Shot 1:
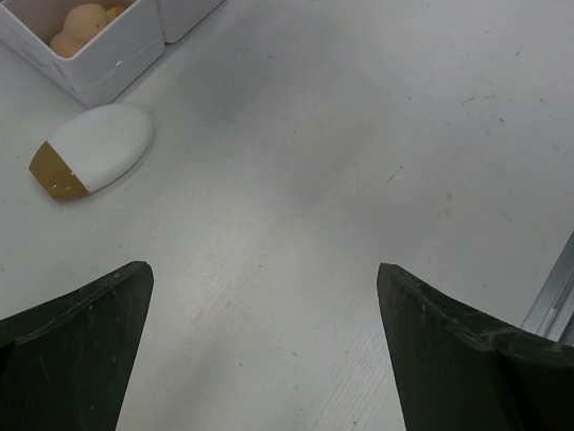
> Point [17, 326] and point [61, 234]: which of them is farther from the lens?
Looks like point [61, 234].
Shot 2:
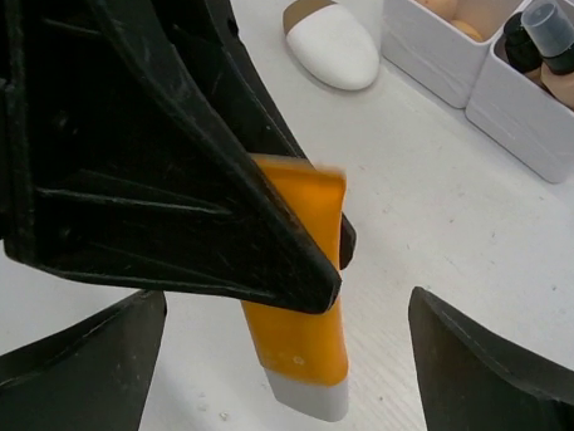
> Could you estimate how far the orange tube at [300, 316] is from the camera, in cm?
It's about 15 centimeters away.
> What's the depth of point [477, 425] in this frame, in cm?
The camera is 9 centimeters from point [477, 425].
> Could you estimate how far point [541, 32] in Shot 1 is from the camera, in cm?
Approximately 44 centimeters.
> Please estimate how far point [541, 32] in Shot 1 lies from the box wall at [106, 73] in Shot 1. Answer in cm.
I get 43 centimeters.
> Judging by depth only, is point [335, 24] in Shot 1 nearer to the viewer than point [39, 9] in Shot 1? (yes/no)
no
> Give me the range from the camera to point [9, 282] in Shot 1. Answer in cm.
I'd say 31 centimeters.
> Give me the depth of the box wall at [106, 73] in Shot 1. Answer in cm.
33 centimeters from the camera.
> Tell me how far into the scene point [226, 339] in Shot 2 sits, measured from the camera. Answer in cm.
33 centimeters.
